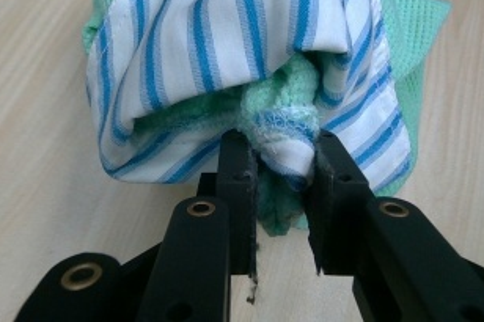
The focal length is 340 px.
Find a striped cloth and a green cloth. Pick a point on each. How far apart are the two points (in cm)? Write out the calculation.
Striped cloth: pixel (244, 40), depth ≈ 8.5 cm
Green cloth: pixel (418, 32), depth ≈ 13.1 cm
Difference in the image plane ≈ 6.9 cm
Depth difference = 13.1 - 8.5 = 4.6 cm
Straight-line distance = sqrt(difference in the image plane^2 + depth difference^2) = sqrt(6.9^2 + 4.6^2) = 8.3 cm
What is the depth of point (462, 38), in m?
0.219
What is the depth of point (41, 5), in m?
0.189
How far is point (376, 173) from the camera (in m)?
0.110
